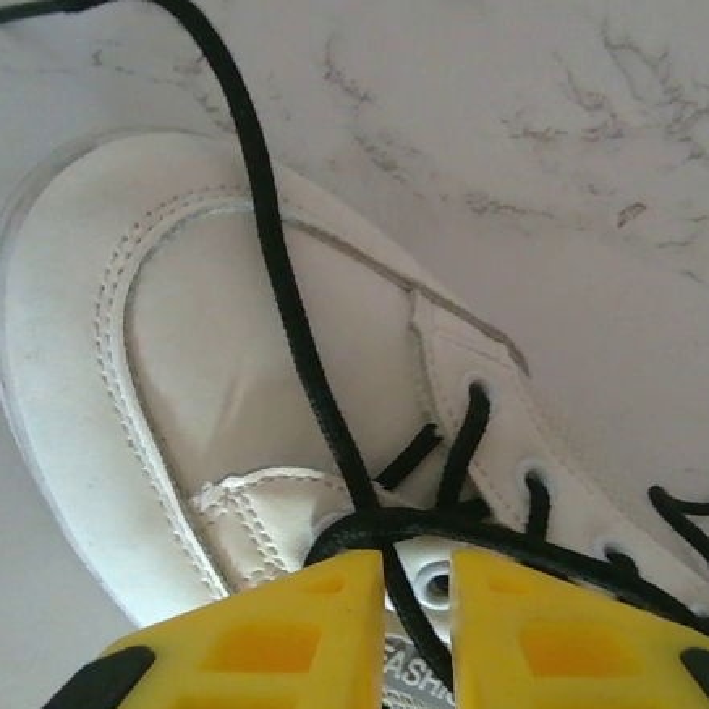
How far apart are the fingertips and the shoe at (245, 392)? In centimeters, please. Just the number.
4.1
